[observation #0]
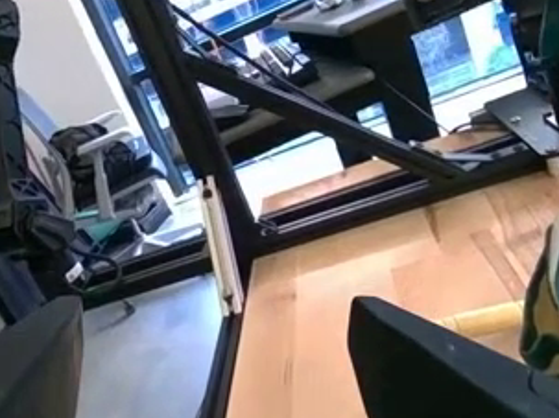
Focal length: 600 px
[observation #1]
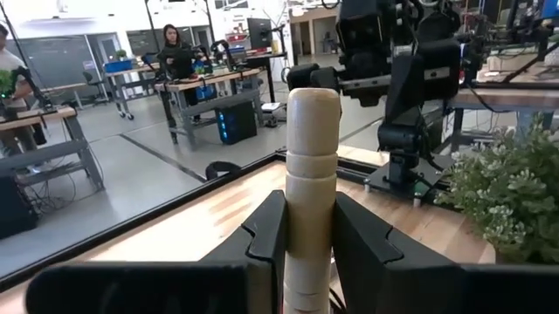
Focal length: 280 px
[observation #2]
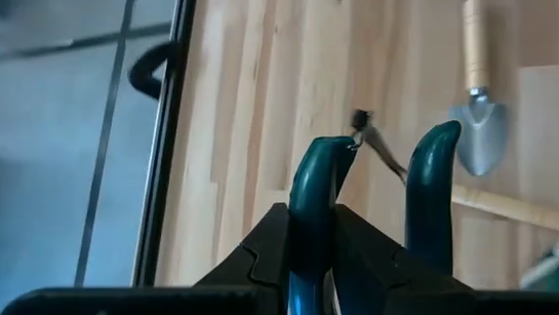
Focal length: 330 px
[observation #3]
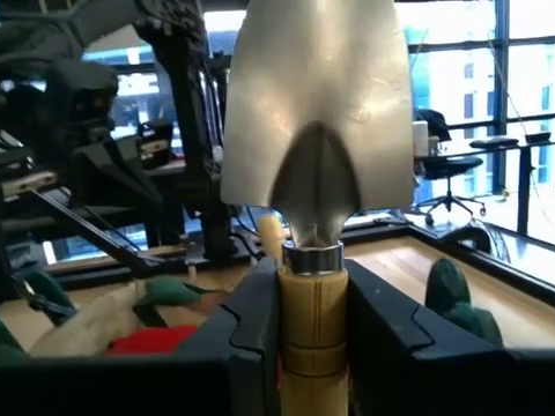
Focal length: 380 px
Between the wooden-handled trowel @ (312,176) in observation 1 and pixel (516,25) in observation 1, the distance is 260.7 centimeters.
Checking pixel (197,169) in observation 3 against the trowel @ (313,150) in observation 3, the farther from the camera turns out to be pixel (197,169) in observation 3.
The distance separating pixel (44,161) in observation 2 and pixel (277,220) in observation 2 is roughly 262.4 centimeters.
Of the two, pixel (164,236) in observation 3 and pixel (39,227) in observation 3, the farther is pixel (164,236) in observation 3.
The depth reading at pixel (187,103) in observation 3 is 59.1 centimeters.
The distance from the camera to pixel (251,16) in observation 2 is 46.9 centimeters.
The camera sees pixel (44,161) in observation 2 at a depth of 219.3 centimeters.
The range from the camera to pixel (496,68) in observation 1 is 150.5 centimeters.
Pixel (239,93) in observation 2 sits 45.0 centimeters from the camera.
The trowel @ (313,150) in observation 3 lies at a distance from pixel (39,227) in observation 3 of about 100.2 centimeters.
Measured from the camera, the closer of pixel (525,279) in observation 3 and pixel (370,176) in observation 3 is pixel (370,176) in observation 3.
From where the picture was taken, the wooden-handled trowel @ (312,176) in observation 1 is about 9.4 centimeters away.
